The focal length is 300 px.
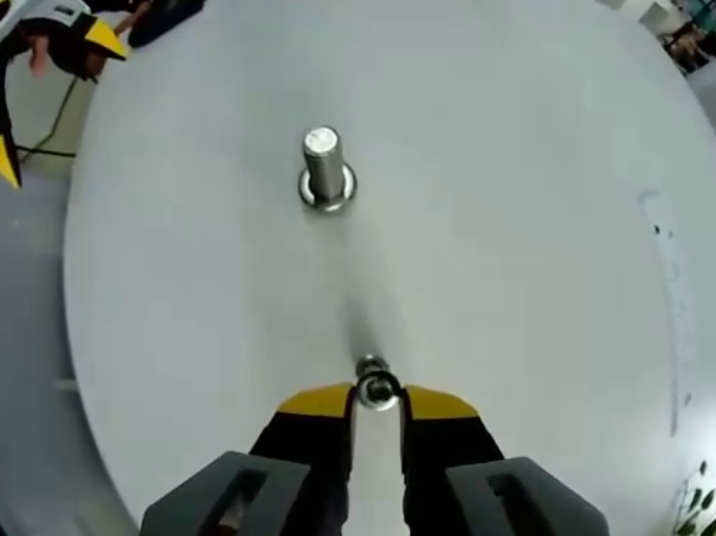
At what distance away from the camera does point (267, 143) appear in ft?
0.666

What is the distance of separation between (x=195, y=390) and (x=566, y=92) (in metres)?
0.427

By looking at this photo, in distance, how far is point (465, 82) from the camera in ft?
0.715

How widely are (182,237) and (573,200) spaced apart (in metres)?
0.305

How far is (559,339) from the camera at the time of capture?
18.3 cm

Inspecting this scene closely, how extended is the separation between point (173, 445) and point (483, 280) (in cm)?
25.1

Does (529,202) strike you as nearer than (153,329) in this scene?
No

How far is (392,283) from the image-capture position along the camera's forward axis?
7.39 inches

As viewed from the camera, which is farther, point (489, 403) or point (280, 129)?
point (280, 129)

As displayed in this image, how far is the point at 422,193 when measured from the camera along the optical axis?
198 mm

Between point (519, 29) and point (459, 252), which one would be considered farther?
point (519, 29)

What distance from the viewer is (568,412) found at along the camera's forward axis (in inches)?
6.81

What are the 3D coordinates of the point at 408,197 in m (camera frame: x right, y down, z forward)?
(0.033, -0.047, 0.197)

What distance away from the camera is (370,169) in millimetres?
200

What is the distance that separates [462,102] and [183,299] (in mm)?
261

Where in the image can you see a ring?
(323, 187)

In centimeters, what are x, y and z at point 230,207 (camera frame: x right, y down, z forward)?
(-8.8, -4.1, 19.4)

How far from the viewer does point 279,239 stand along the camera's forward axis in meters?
0.191
